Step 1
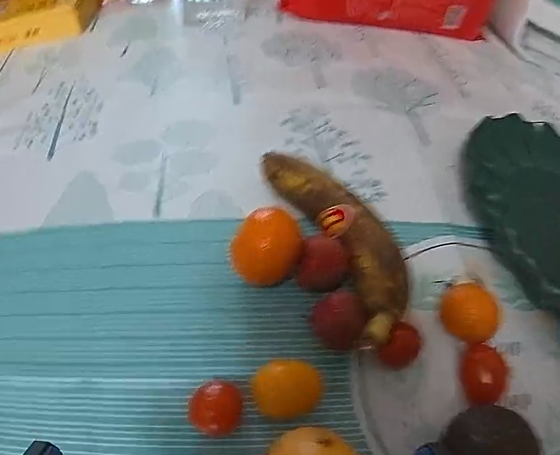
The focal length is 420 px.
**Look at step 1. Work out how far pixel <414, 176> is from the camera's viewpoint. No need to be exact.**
~337 mm

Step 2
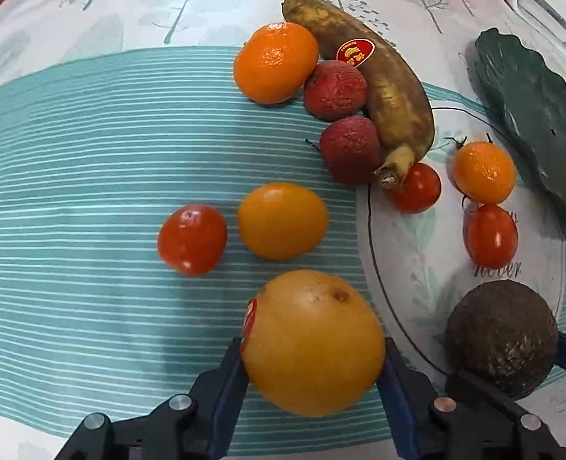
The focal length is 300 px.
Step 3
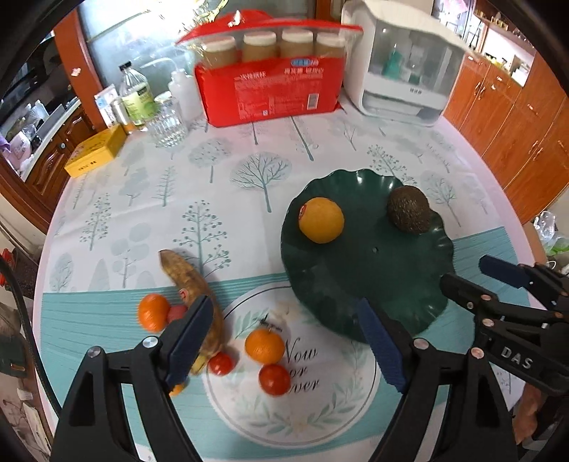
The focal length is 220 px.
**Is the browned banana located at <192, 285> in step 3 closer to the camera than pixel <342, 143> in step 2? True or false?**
false

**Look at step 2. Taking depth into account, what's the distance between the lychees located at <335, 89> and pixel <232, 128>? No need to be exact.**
~56 mm

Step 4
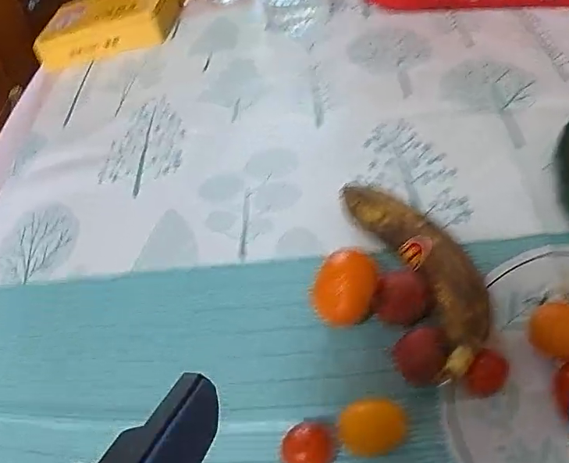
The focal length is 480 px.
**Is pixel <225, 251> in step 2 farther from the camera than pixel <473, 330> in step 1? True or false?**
false

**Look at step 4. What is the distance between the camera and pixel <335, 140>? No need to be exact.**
~394 mm

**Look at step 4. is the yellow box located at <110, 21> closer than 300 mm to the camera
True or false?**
false

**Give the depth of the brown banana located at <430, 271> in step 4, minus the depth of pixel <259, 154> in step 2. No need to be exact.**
124 mm

